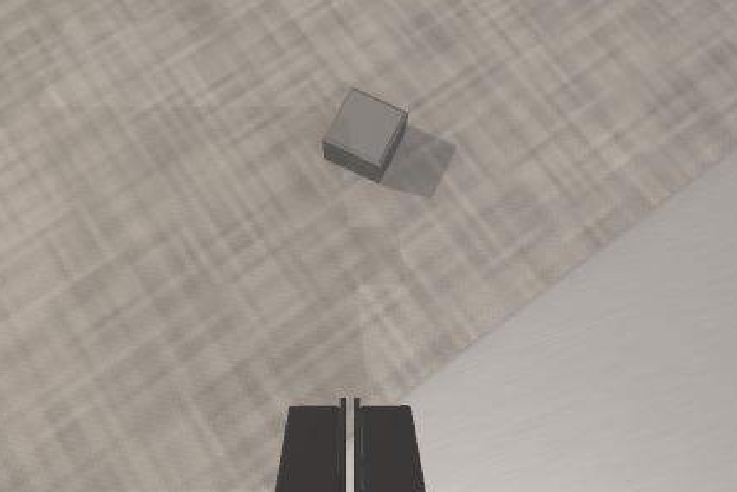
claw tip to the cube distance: 14.6 centimetres
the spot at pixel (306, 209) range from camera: 24.8 centimetres
